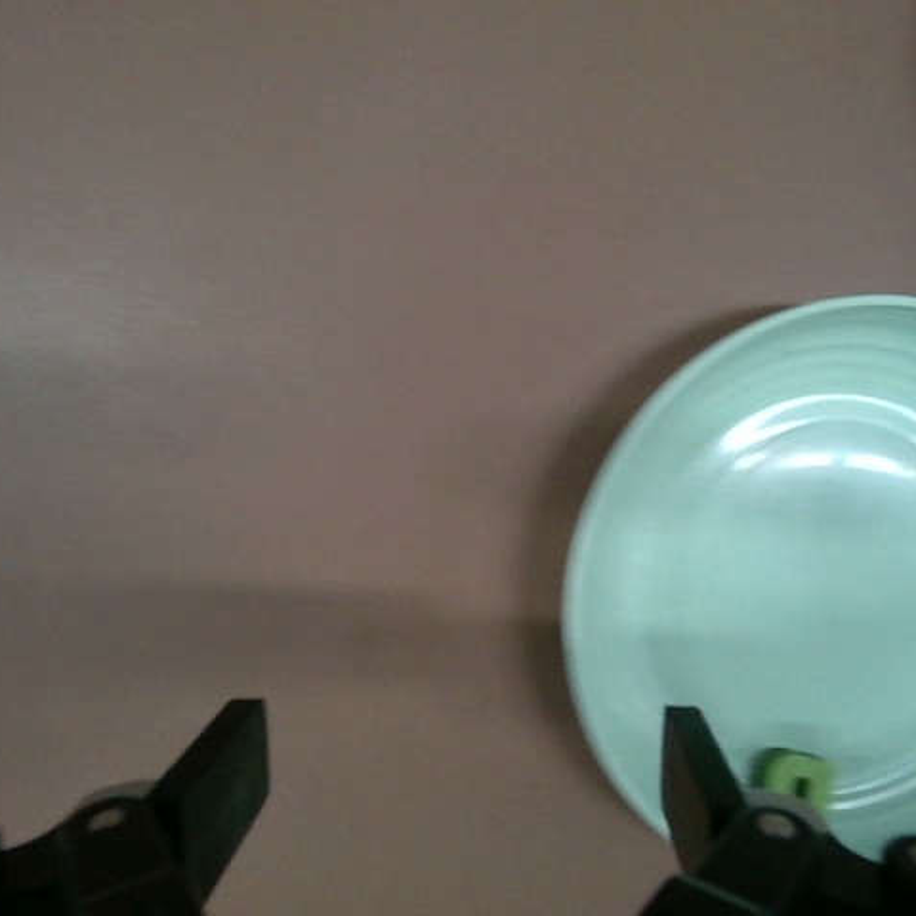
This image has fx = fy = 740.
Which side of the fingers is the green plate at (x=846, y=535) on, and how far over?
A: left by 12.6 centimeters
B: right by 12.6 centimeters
B: right by 12.6 centimeters
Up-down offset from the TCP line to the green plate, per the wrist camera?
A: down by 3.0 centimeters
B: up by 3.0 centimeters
B: up by 3.0 centimeters
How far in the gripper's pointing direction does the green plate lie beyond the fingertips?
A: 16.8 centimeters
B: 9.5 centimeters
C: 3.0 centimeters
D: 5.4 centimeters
B: 9.5 centimeters
